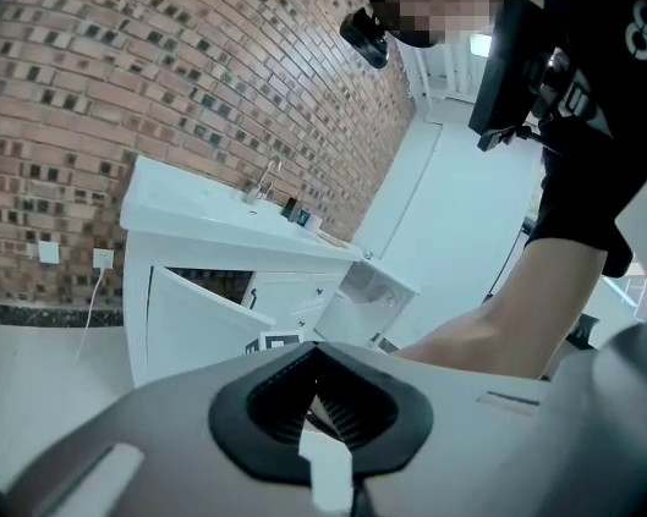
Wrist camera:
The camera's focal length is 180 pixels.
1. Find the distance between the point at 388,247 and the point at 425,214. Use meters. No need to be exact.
Approximately 0.48 m.
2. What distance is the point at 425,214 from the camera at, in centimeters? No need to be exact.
Approximately 162 cm.
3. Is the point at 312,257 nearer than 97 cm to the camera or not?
Yep.
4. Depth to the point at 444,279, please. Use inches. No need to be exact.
Approximately 59 in.
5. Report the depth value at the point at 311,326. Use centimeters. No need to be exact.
Approximately 113 cm.
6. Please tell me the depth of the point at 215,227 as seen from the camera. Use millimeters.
Approximately 333 mm.
